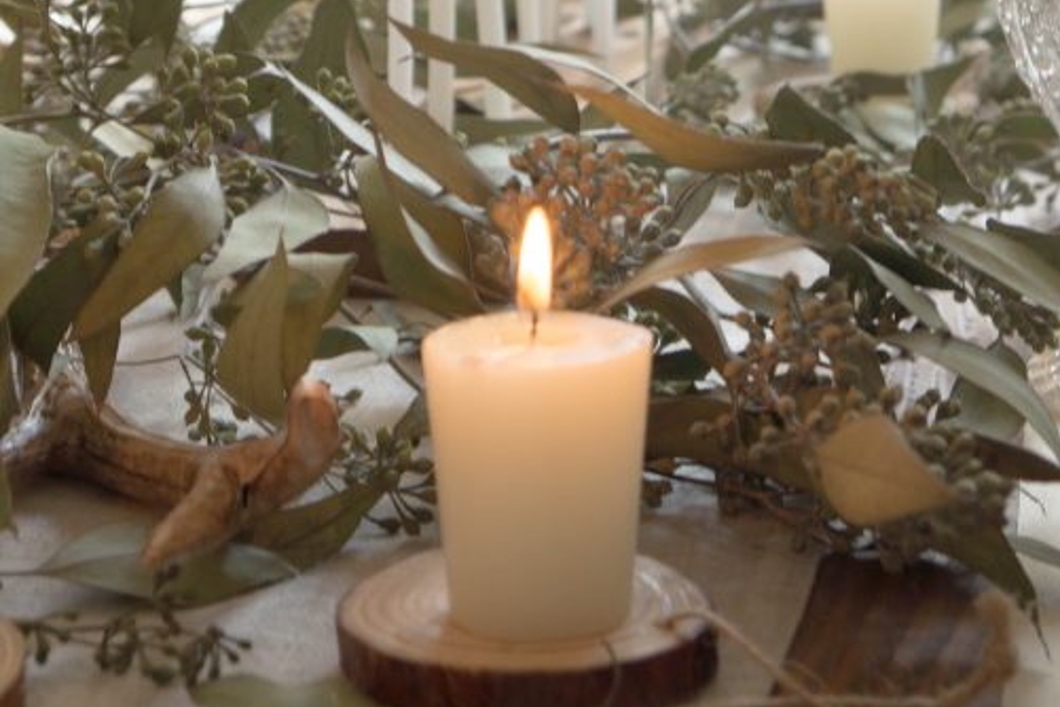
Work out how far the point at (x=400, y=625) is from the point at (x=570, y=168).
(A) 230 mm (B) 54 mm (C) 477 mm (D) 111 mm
D
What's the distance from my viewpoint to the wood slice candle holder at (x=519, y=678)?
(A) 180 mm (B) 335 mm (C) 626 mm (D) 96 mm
C
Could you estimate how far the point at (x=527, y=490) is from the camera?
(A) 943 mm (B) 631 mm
B
